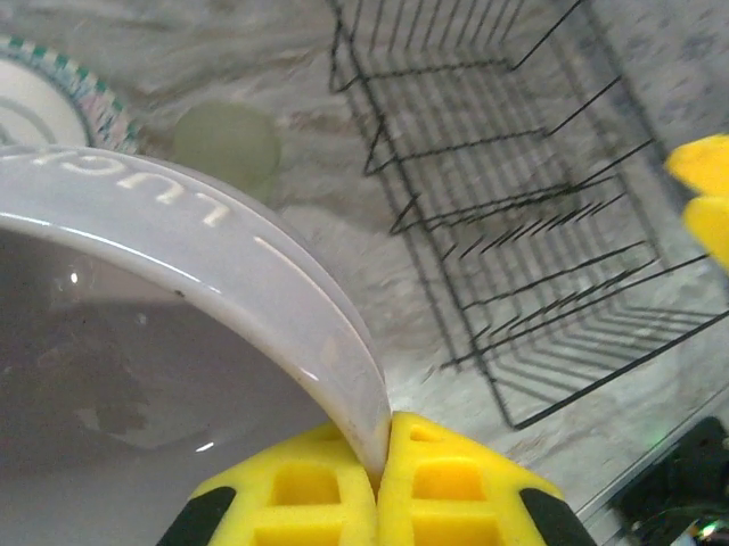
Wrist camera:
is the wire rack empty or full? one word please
empty
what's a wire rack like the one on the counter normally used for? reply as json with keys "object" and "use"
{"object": "wire rack", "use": "holding dishes while they drain and dry"}
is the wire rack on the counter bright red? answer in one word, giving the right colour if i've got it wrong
black
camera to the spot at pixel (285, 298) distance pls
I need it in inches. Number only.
2.5
